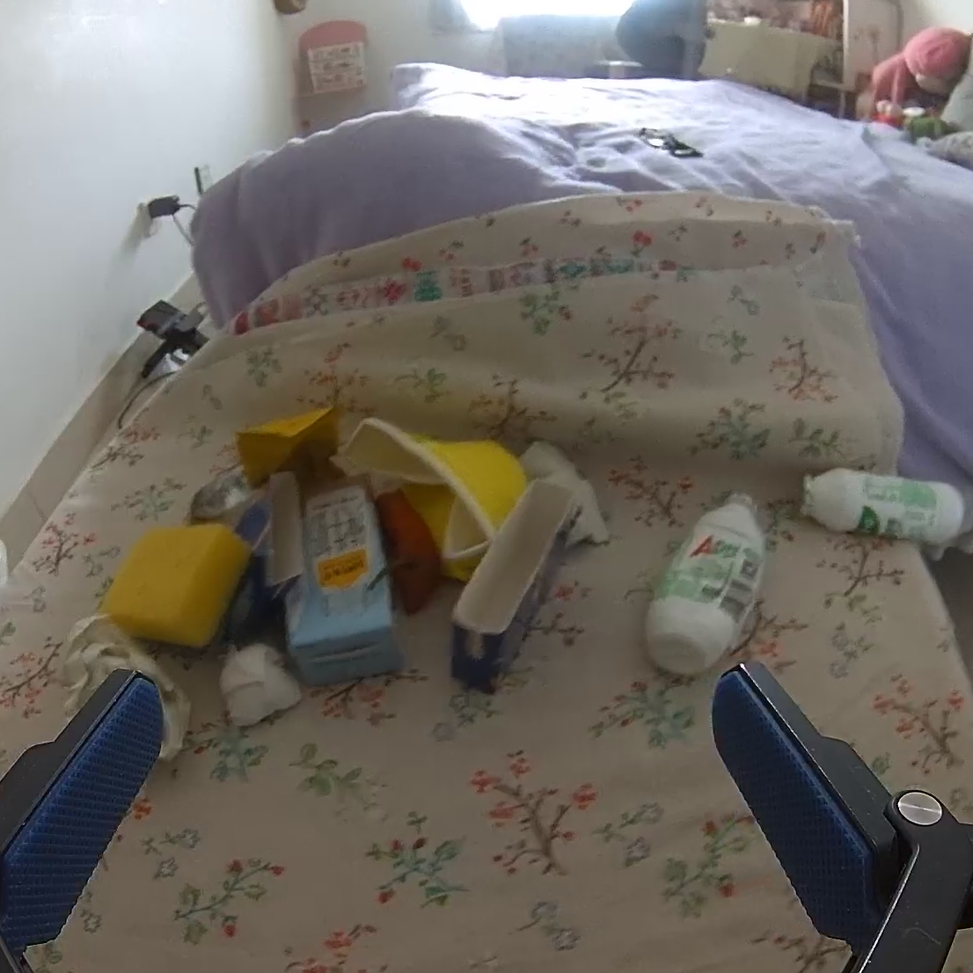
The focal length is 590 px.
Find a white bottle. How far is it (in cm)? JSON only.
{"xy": [706, 587], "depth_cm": 28.8}
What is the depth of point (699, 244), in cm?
37.1
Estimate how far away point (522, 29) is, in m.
2.254
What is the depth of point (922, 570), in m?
0.297
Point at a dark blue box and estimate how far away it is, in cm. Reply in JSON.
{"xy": [513, 587], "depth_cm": 25.8}
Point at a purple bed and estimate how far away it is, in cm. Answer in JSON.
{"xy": [882, 235], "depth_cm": 43.3}
